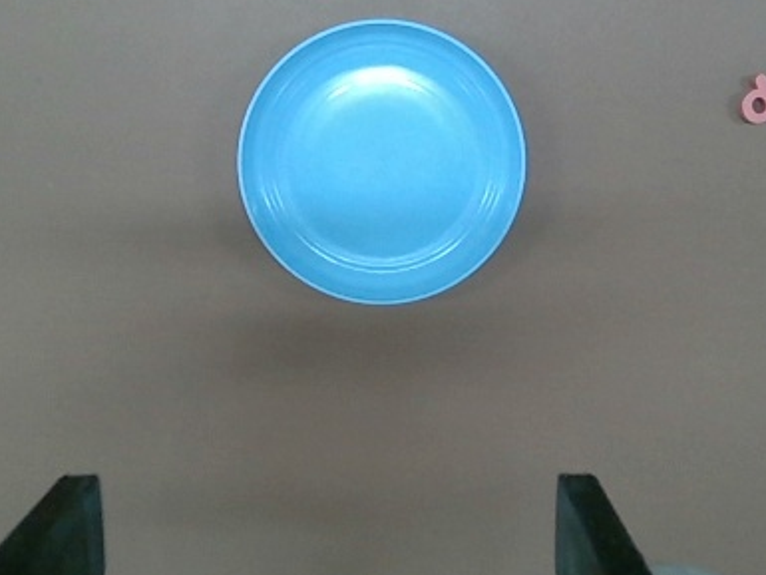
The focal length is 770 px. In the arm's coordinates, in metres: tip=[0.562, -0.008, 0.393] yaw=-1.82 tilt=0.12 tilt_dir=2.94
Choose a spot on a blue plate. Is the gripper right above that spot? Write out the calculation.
Blue plate: pixel (383, 166)
Where the gripper would land: (363, 174)
Offset right in the picture ≈ 0.014 m
Offset up in the picture ≈ 0.007 m
Picture right, in the arm's axes = (cos(yaw), sin(yaw)) = (cos(-1.82), sin(-1.82)) = (-0.247, -0.969)
Picture up, in the arm's axes = (-sin(yaw), cos(yaw)) = (0.969, -0.247)
Move = offset right × picture right + offset up × picture up = 0.014 × (-0.247, -0.969) + 0.007 × (0.969, -0.247) = (0.003, -0.015) m
Target = tip + move = (0.562, -0.008) + (0.003, -0.015) = (0.565, -0.023) m
Distance to move = √(0.003² + (-0.015)²) = 0.015 m
Lined up (within 0.02 m)? 0.015 < 0.02, so yes
